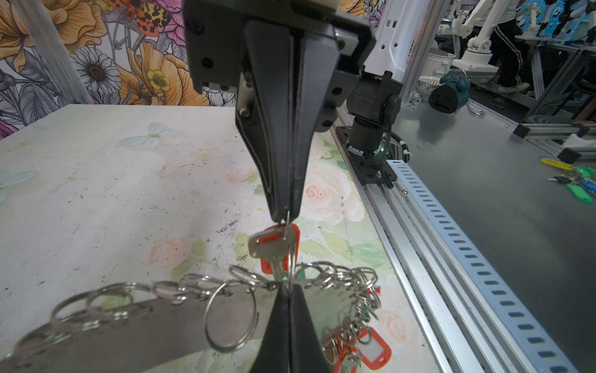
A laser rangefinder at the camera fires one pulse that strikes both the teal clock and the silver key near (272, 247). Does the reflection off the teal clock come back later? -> yes
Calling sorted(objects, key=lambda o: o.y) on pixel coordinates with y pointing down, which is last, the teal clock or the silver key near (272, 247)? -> the silver key
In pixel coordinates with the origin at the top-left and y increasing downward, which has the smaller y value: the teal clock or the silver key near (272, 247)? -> the teal clock
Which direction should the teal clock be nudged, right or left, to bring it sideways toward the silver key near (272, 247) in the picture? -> left
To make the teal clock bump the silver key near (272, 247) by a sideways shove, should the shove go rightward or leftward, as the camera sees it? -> leftward
